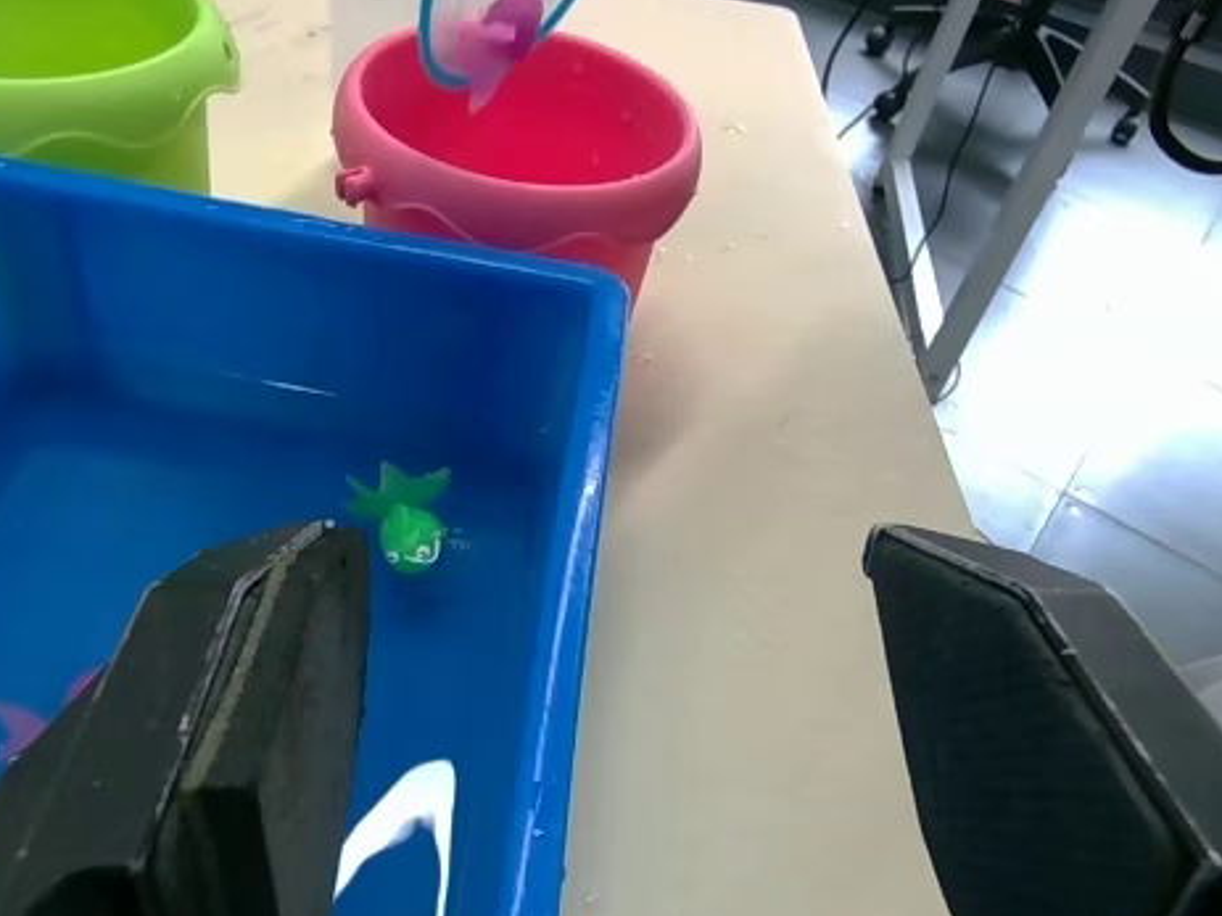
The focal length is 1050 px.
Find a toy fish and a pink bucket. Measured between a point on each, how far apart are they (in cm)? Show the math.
Toy fish: pixel (413, 534), depth ≈ 28.4 cm
Pink bucket: pixel (624, 183), depth ≈ 31.1 cm
Gap in the image plane ≈ 12.2 cm
Depth gap = 31.1 - 28.4 = 2.7 cm
Total distance = sqrt(gap in the image plane^2 + depth gap^2) = sqrt(12.2^2 + 2.7^2) = 12.5 cm
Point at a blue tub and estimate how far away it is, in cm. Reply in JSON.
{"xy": [38, 386], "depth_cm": 30.7}
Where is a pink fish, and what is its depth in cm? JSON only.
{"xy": [3, 711], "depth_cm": 23.7}
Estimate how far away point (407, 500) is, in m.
0.298
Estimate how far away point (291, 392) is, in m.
0.308
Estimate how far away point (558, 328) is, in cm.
29.0
